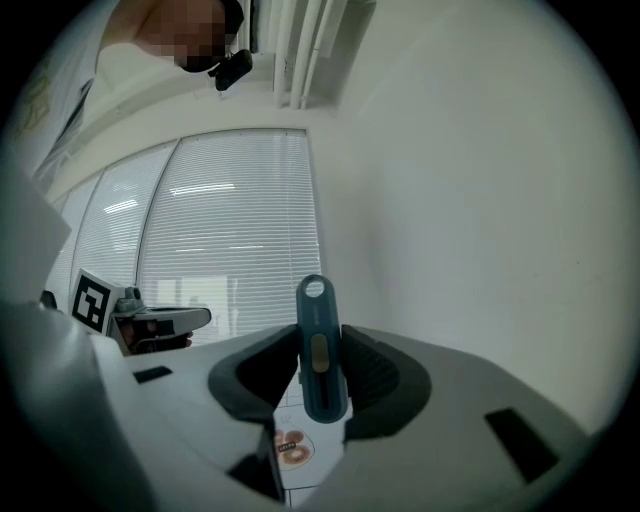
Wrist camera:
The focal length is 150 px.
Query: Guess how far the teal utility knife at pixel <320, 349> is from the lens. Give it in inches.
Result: 3.8
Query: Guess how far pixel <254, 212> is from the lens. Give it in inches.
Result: 30.3
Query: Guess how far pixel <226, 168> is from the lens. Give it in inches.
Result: 31.3
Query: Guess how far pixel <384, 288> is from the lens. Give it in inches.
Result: 27.9
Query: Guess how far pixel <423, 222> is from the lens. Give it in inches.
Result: 18.3
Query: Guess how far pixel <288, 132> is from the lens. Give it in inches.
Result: 38.1
